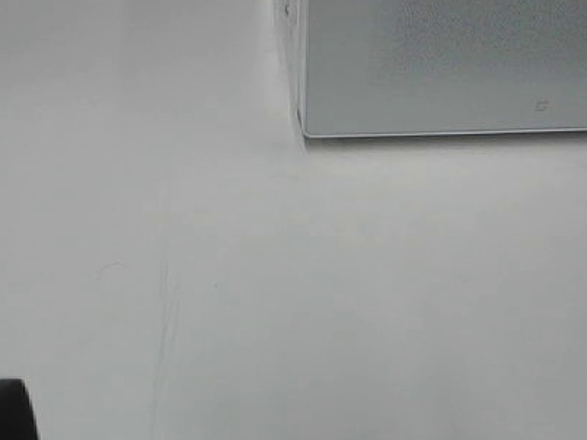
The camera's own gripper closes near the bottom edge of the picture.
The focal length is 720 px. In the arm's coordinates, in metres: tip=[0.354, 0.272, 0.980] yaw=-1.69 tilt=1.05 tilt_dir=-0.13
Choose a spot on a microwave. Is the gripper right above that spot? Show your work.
Microwave: pixel (428, 26)
Spot straight below the gripper: below the image
Error right in the image ≈ 0.071 m
Error up in the image ≈ 0.344 m
Image right, in the arm's axes = (cos(yaw), sin(yaw)) = (cos(-1.69), sin(-1.69)) = (-0.119, -0.993)
Image up, in the arm's axes = (-sin(yaw), cos(yaw)) = (0.993, -0.119)
Move = error right * image right + error up * image up = 0.071 * (-0.119, -0.993) + 0.344 * (0.993, -0.119) = (0.333, -0.111) m
Target = tip + move = (0.354, 0.272) + (0.333, -0.111) = (0.687, 0.161) m
Distance to move = sqrt(0.333^2 + (-0.111)^2) = 0.351 m
Lined up (within 0.02 m)? 0.351 >= 0.02, so no
